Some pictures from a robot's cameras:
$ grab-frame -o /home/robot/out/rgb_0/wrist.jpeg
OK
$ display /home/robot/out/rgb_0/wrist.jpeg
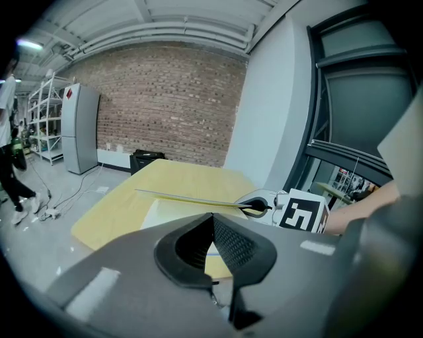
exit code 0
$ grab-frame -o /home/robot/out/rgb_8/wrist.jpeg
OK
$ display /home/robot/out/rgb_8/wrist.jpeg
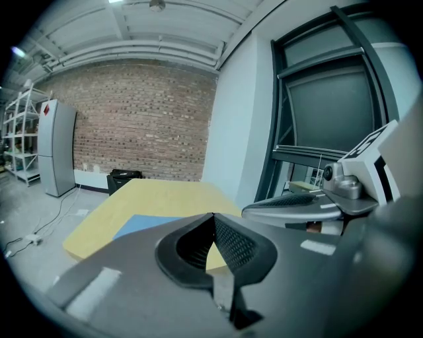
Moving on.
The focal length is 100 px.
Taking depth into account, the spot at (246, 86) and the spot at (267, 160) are three hundred fifty-four centimetres apart.
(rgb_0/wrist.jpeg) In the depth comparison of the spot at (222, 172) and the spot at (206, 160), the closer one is the spot at (222, 172).
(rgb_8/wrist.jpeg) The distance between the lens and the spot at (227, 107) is five hundred twenty-nine centimetres.
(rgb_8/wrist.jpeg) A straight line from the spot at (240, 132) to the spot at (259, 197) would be two hundred ninety-seven centimetres long.
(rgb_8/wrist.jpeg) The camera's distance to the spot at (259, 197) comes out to four hundred twelve centimetres.
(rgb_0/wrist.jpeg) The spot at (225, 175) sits two hundred sixty-four centimetres from the camera.
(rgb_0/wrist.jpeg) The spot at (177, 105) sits six hundred twenty-two centimetres from the camera.
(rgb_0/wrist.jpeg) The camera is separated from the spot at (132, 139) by six hundred thirty-eight centimetres.
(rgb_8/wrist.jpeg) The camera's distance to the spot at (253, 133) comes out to three hundred fifty-eight centimetres.
